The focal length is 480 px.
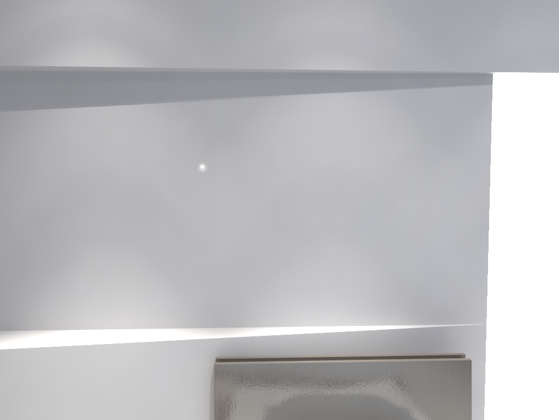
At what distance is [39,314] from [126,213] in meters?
0.58

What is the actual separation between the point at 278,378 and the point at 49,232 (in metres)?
1.14

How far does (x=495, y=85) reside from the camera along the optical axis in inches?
92.4

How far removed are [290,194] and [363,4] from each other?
84 centimetres

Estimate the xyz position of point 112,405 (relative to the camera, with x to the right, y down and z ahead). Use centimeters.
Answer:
(-67, 78, 193)

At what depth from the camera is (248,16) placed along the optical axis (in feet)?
6.49

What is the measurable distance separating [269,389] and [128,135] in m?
1.20

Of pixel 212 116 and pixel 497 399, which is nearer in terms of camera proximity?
pixel 212 116

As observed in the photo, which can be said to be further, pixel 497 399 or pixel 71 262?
pixel 497 399

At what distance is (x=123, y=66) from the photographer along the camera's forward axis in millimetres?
1955

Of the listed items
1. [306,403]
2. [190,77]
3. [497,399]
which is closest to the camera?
[306,403]

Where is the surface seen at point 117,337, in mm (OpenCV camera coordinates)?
(-666, 524, 1991)

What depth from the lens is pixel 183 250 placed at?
6.87 feet

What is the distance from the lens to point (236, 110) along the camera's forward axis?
2062 millimetres

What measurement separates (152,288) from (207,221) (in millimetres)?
376

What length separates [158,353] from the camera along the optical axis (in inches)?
76.8

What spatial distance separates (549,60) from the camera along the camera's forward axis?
208cm

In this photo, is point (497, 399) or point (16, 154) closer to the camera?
point (16, 154)

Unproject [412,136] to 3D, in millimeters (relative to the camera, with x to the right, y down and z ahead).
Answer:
(576, -318, 2098)

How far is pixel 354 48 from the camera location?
2.01 m

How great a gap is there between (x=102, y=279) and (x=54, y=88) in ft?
2.71

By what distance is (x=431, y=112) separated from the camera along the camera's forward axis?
209 centimetres

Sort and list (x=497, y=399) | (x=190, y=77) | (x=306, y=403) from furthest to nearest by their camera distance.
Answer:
(x=497, y=399), (x=190, y=77), (x=306, y=403)
